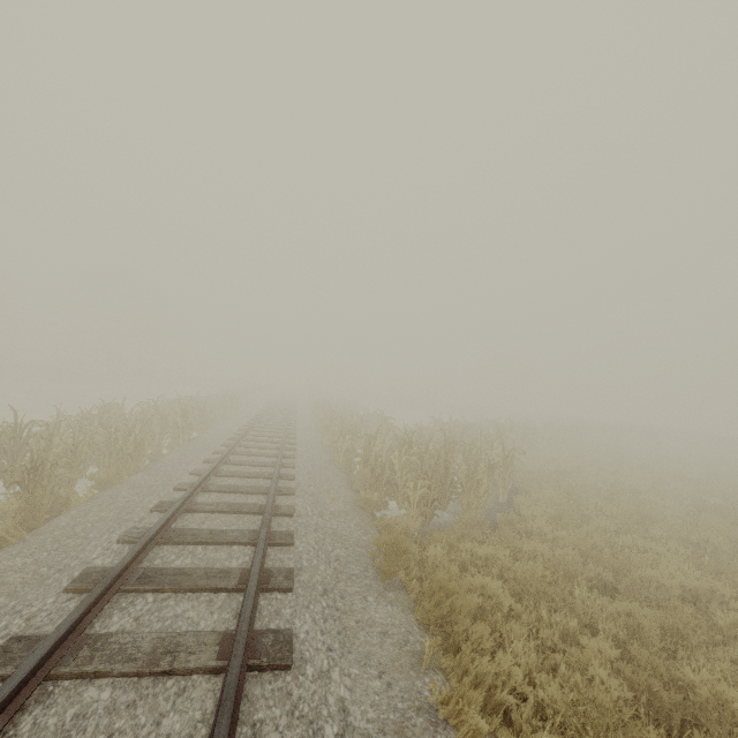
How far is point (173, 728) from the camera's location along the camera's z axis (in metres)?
2.69

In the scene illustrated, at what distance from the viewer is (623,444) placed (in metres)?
29.8

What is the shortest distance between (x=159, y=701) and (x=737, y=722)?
5577 millimetres

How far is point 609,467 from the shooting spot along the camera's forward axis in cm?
1838

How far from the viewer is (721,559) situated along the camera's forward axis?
25.8 feet

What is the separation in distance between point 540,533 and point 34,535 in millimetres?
9408

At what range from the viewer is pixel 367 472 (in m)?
10.4

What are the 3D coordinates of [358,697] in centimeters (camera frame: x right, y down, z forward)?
(-10, 294, 331)

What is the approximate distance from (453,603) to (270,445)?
9615mm

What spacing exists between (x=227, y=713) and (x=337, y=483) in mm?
7451

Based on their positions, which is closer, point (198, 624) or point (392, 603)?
point (198, 624)

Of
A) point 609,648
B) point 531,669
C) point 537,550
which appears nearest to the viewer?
point 531,669

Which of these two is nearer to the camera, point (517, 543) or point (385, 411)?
point (517, 543)

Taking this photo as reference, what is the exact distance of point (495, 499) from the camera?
39.4 ft

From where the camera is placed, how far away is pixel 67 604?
389 centimetres

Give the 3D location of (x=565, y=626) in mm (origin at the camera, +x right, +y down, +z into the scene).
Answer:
(2689, 3525, 5047)

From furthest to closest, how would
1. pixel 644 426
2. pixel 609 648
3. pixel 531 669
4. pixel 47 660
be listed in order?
pixel 644 426 → pixel 609 648 → pixel 531 669 → pixel 47 660

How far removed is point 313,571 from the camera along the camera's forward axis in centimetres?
513

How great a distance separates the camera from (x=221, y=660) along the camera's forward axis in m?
3.29

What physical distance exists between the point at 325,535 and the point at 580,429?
26.8 meters

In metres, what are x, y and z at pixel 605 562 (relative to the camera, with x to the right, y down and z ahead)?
(4.57, 3.73, 7.12)

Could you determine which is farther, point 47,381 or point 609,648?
point 47,381
